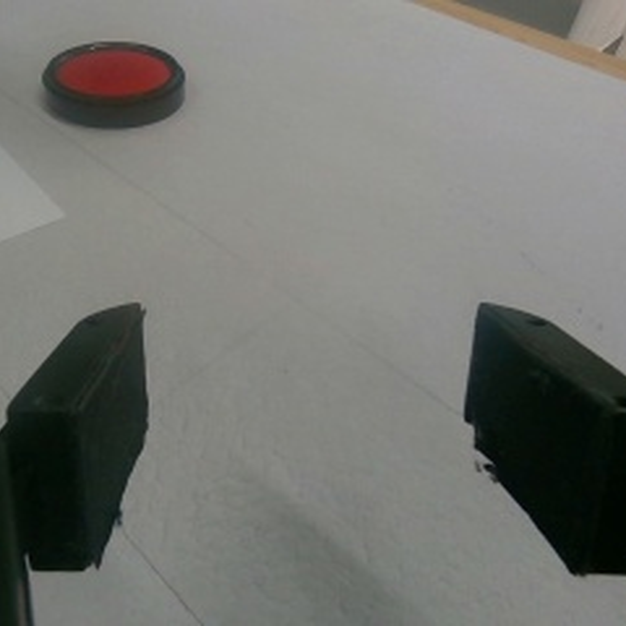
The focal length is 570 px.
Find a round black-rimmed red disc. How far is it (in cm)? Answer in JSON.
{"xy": [113, 84], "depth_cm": 27.1}
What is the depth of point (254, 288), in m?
0.20
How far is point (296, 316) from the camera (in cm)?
19.2
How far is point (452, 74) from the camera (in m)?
0.34
